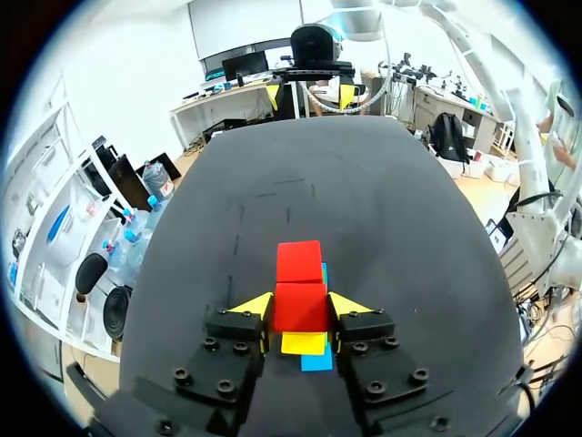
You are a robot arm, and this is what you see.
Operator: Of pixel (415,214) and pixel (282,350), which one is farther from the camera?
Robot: Pixel (415,214).
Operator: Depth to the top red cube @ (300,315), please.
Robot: 101 mm.
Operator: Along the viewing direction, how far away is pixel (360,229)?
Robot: 284 mm.
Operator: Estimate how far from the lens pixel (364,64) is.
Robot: 1653 mm.
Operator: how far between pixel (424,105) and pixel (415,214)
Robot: 1879 mm.
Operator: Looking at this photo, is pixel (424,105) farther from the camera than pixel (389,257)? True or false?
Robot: True.
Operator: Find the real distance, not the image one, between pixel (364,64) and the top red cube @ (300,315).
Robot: 2650 mm.
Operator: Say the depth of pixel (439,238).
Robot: 254 mm.
